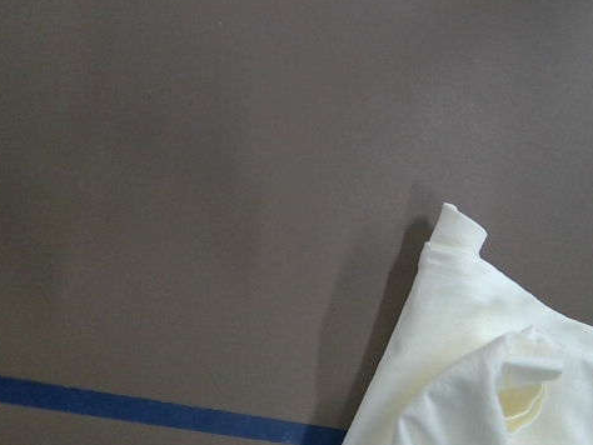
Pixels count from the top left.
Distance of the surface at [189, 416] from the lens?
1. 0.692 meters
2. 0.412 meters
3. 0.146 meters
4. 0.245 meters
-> 4
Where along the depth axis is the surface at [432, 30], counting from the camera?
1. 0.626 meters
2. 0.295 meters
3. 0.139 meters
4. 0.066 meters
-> 2
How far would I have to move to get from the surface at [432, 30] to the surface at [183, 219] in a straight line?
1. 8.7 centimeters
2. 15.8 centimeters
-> 2
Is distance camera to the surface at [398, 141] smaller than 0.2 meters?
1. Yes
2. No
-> 2
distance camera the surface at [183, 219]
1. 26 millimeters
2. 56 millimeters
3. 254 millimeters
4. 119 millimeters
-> 3
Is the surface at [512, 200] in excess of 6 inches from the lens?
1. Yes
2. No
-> 1
